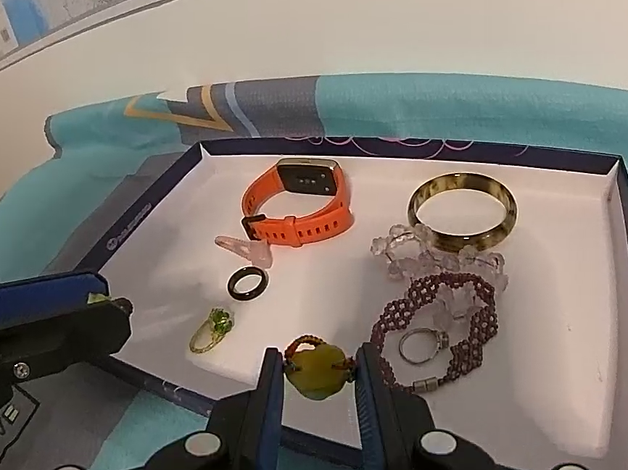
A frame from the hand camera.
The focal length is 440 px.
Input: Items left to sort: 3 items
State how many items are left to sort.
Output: 3 items
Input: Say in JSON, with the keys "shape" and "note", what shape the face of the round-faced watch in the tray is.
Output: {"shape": "rectangular", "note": "The watch face is not round; it is rectangular."}
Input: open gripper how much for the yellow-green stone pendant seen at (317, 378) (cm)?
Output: 1.9 cm
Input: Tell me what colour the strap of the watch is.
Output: The watch strap is orange.
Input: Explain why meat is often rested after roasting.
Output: Resting lets the juices settle back through the meat so that fewer run out when it is carved.
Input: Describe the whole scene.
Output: A shallow white tray with a dark rim holds a watch and several rings and bracelets, and it sits on a patterned teal and grey fabric. In the foreground, two dark gripper jaws are on either side of a yellow-green stone piece. A pale wall is visible behind the fabric.
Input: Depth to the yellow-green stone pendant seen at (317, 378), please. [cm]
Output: 11.9 cm
